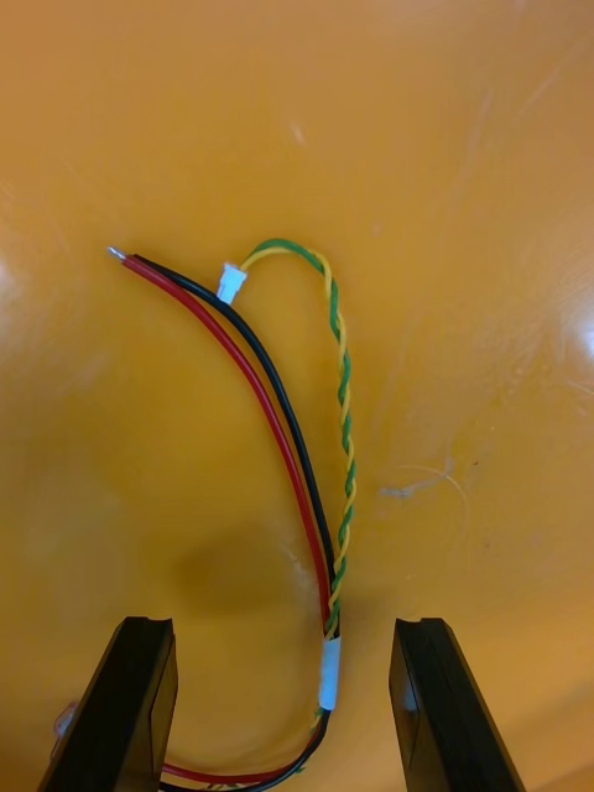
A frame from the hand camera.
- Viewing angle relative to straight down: 26 degrees
